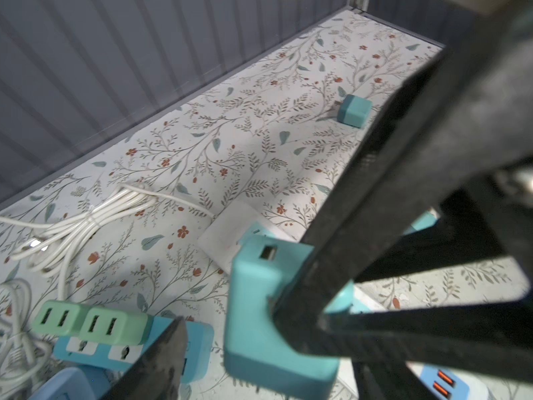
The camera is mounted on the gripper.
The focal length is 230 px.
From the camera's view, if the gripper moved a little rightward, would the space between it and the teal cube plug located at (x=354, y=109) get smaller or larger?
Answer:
smaller
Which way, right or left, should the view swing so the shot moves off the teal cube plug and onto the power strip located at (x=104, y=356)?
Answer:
left
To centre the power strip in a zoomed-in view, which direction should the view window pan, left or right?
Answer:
left
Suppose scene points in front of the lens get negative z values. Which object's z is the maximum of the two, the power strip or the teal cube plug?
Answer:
the power strip
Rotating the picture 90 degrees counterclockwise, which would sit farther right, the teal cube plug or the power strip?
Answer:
the power strip
